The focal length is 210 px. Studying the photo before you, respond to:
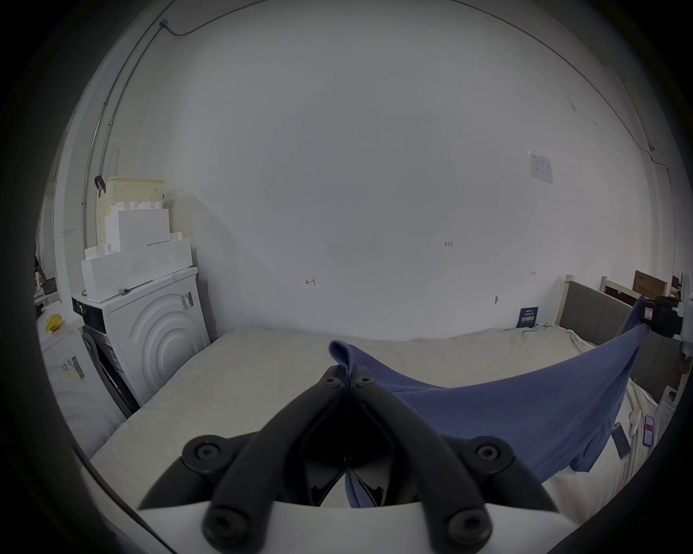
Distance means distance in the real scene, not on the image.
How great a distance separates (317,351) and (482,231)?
0.955 meters

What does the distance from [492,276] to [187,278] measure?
1.533 m

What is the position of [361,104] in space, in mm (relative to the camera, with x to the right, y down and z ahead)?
(71, -815, 736)

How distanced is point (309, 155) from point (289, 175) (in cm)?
12.8

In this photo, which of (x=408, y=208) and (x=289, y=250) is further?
(x=289, y=250)

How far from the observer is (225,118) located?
0.766 m

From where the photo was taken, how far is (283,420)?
0.061 meters

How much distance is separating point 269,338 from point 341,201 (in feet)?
2.347

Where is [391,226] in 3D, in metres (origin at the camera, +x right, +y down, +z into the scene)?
(0.196, -0.227, 0.876)

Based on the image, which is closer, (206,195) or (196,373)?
(196,373)

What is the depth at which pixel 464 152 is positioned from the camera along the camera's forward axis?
761 millimetres

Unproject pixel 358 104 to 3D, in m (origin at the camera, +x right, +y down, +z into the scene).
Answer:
(0.055, -0.818, 0.737)

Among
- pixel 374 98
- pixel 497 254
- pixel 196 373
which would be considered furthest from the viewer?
pixel 497 254

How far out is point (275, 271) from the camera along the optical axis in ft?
3.159

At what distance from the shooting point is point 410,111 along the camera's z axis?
2.393 ft

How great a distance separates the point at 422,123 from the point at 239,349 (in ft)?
4.354

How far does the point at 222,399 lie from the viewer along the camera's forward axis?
0.499 metres

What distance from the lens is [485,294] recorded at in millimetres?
923

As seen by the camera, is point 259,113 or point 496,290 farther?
point 496,290

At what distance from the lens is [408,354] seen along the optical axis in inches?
31.94

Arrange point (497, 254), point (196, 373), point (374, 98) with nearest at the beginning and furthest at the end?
point (196, 373), point (374, 98), point (497, 254)

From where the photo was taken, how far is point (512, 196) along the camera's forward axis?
0.787m

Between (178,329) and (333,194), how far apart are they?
3.110 ft
